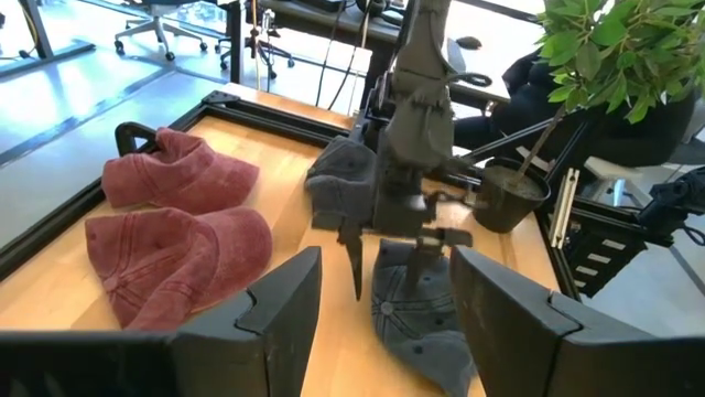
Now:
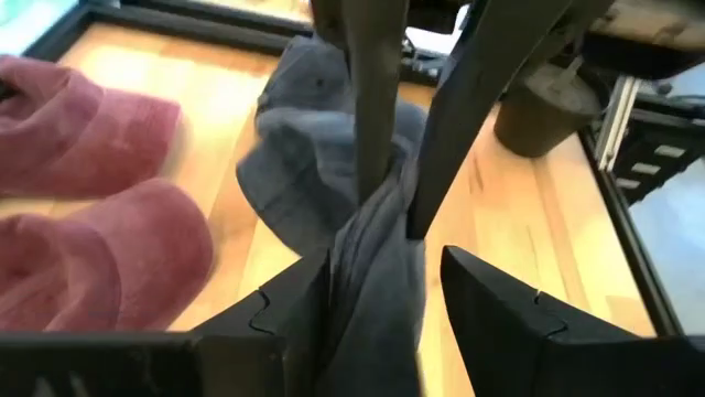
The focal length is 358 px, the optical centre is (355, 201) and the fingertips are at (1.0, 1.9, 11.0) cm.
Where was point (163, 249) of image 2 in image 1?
[245, 242]
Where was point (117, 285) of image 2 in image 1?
[218, 256]
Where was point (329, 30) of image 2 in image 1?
[361, 132]
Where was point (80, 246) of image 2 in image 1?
[203, 228]
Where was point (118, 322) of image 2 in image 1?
[213, 278]
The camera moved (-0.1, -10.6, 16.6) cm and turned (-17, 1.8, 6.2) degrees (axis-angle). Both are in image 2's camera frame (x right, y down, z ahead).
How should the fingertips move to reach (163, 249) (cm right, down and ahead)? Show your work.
Same point in image 1: (245, 242)
Lens distortion: small
With the camera's turn undone = (245, 242) rotated by (17, -1.8, -6.2) degrees = (231, 148)
Shift in y = 148 − 249 = -101 px
Pixels from centre = 148 − 201 = -53 px
Depth = (focal length × move down − pixels from centre × move ahead) ÷ shift = (358 × (-10.6) − (-53) × 16.6) ÷ (-101) = (-3794.8 − (-879.8)) ÷ (-101) = -2915 ÷ (-101) = 28.9 cm
Right of the camera ≈ -15.7 cm
Down from the camera ≈ 3.9 cm
From the fingertips = (right, down, depth) − fingertips = (-15.7, 3.9, 28.9) − (1.0, 1.9, 11.0) = (-16.7, 2.0, 17.9) cm
Is that point where the fingertips would close? no
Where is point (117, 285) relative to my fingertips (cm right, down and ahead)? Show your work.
Same point in image 1: (218, 256)
Lens distortion: small
With the camera's turn undone = (218, 256) rotated by (17, -1.8, -6.2) degrees = (207, 164)
Shift in y = 164 − 285 = -121 px
Pixels from centre = 164 − 201 = -37 px
Depth = (focal length × move down − pixels from centre × move ahead) ÷ shift = (358 × (-10.6) − (-37) × 16.6) ÷ (-121) = (-3794.8 − (-614.2)) ÷ (-121) = -3180.6 ÷ (-121) = 26.3 cm
Right of the camera ≈ -17.7 cm
Down from the camera ≈ 6.2 cm
From the fingertips = (right, down, depth) − fingertips = (-17.7, 6.2, 26.3) − (1.0, 1.9, 11.0) = (-18.7, 4.3, 15.3) cm
Is that point where the fingertips would close? no
